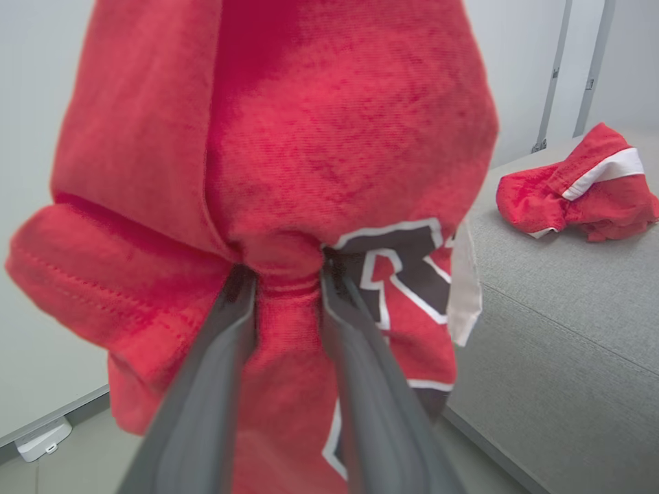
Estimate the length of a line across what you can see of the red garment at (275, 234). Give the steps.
True size ≈ 12.6 cm
Opposite edges: (53, 197), (448, 264)
Size in the image = √((448 − 53)² + (264 − 197)²) = 401 px
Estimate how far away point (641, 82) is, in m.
1.016
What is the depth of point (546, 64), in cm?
116.5
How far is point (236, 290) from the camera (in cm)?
9.2
